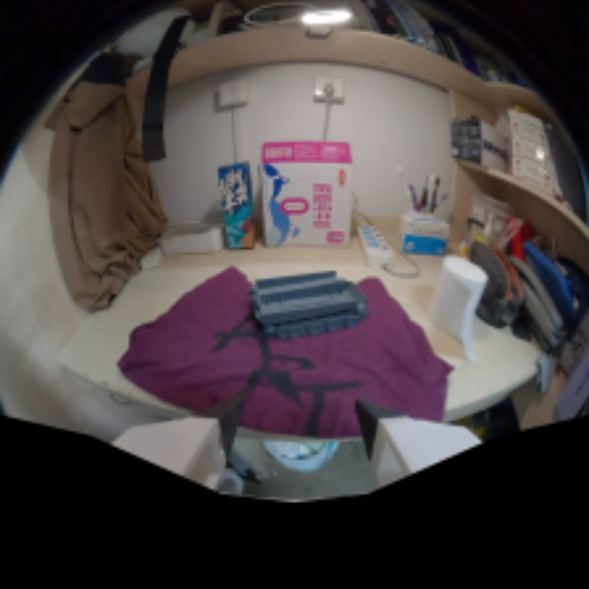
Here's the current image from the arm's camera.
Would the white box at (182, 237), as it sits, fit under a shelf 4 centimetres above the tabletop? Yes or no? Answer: no
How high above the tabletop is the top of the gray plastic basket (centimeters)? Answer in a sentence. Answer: It reaches 5.1 centimetres.
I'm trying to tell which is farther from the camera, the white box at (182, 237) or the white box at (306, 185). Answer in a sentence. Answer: The white box at (182, 237) is the farther one.
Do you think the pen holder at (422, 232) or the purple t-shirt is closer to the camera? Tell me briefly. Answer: the purple t-shirt
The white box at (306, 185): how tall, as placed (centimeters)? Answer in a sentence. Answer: It's 26.4 centimetres tall.
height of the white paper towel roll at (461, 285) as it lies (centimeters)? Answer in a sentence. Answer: I'd say 10.5 centimetres.
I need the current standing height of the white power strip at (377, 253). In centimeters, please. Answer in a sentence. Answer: I'd say 3.6 centimetres.
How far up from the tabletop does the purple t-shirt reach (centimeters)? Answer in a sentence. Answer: Its top is 2.9 centimetres up.
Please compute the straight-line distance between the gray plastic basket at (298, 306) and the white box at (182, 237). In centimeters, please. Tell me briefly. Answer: About 46.2 centimetres.
